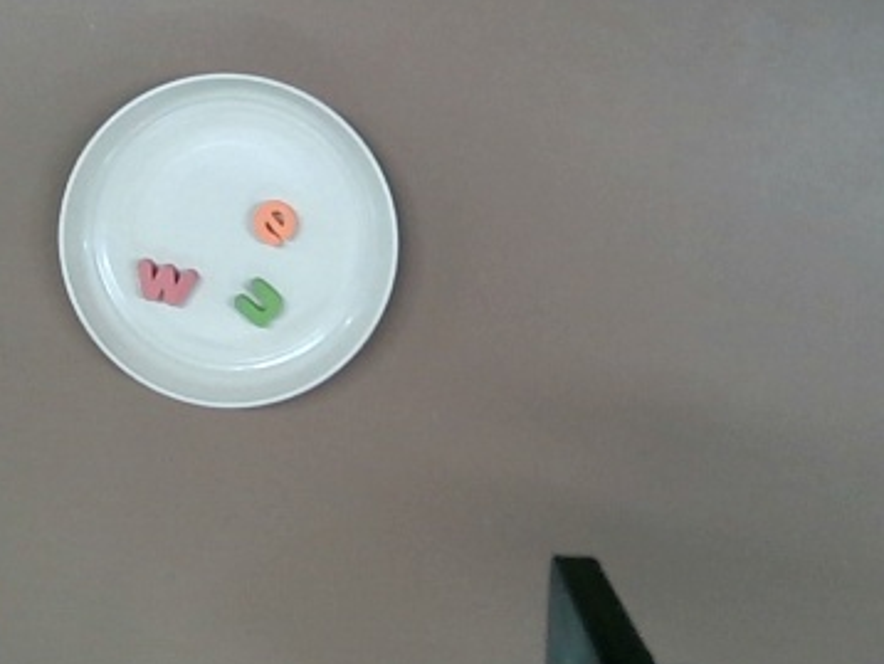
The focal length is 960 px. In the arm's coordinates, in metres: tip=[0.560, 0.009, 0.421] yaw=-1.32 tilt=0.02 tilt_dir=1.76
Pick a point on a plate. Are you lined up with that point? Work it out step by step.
Plate: pixel (171, 186)
Going straight down, the gripper lands at: (332, 248)
Error right in the picture ~ -0.095 m
Error up in the picture ~ 0.039 m
Picture right, in the arm's axes = (cos(yaw), sin(yaw)) = (cos(-1.32), sin(-1.32)) = (0.248, -0.969)
Picture up, in the arm's axes = (-sin(yaw), cos(yaw)) = (0.969, 0.248)
Move = error right * picture right + error up * picture up = -0.095 * (0.248, -0.969) + 0.039 * (0.969, 0.248) = (0.014, 0.102) m
New position = tip + move = (0.560, 0.009) + (0.014, 0.102) = (0.574, 0.111) m
Length of the move = sqrt(0.014**2 + 0.102**2) = 0.103 m
Lined up (within 0.02 m)? 0.103 >= 0.02, so no
